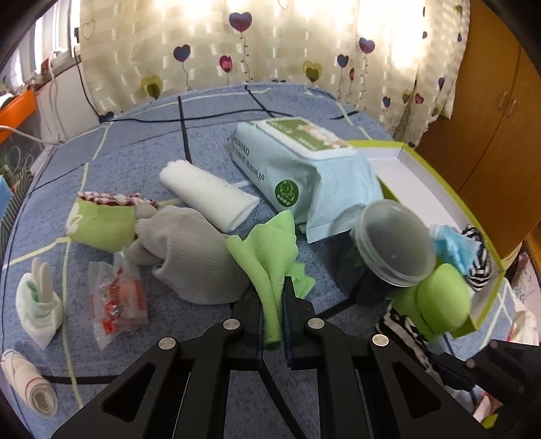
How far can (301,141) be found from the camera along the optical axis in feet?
0.538

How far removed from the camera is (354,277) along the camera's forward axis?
0.150 meters

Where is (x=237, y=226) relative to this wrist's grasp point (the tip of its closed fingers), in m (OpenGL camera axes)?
(-0.029, 0.037, -0.052)

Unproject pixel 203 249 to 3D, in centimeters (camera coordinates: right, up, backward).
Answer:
(-4.1, -1.2, -12.3)

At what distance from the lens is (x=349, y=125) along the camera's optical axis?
36.3 centimetres

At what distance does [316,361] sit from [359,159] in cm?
16.9

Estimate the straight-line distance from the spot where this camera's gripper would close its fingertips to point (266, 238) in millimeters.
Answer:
29

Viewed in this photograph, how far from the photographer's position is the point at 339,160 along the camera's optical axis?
15.8 centimetres

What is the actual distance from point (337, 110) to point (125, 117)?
462 millimetres

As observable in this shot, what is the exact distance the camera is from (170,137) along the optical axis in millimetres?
268

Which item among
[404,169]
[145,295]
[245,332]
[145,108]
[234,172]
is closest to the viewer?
[245,332]

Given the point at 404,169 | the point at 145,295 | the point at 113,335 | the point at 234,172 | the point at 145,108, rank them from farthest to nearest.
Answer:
the point at 145,108, the point at 404,169, the point at 234,172, the point at 145,295, the point at 113,335

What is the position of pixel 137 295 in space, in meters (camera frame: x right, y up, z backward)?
(-0.089, -0.044, -0.115)

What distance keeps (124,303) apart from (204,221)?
0.083 metres

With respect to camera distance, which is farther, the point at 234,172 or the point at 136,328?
the point at 234,172

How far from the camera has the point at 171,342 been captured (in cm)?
6.3

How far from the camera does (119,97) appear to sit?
320 mm

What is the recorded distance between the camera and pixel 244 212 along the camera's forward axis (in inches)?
7.33

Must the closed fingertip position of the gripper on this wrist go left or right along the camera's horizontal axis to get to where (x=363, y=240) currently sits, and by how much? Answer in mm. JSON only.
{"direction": "right", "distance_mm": 61}

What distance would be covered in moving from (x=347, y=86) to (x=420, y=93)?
15.03 inches

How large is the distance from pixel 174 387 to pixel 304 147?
6.73 inches

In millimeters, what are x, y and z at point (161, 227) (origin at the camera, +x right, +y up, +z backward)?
(-66, 1, -115)

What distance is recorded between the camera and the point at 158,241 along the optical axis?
0.111 metres

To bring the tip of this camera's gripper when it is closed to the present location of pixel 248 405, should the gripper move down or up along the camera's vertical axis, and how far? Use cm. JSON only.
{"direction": "down", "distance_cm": 8.2}

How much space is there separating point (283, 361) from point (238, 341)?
74 millimetres

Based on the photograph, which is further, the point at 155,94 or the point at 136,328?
the point at 155,94

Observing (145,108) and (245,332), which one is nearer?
(245,332)
